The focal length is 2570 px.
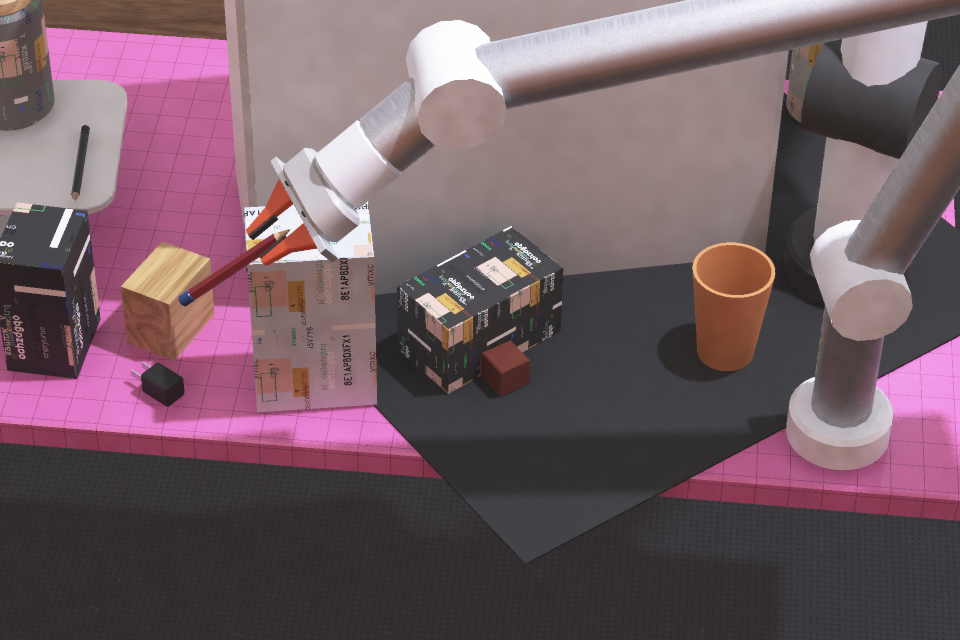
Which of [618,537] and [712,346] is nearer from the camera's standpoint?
[712,346]

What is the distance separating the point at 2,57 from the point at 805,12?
30.35 inches

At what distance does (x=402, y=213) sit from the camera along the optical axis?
7.157 ft

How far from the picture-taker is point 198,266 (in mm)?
2170

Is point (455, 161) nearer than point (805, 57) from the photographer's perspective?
Yes

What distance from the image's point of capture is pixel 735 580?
3.198 m

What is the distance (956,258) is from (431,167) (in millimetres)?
487

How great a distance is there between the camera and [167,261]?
217.5cm

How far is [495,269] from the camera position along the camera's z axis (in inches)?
84.82

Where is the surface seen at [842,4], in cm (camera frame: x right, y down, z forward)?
(25.5, -22.1, 180.5)

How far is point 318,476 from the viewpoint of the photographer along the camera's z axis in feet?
10.892

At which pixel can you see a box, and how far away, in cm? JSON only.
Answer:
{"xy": [478, 307], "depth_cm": 212.0}

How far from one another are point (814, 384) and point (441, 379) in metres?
0.310

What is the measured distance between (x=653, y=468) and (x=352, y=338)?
26.6 cm

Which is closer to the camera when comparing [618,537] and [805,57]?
[805,57]

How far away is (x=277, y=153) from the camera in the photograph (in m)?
2.115

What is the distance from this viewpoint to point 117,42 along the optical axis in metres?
2.505

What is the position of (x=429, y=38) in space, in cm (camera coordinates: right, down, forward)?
(-3.6, -20.3, 185.4)
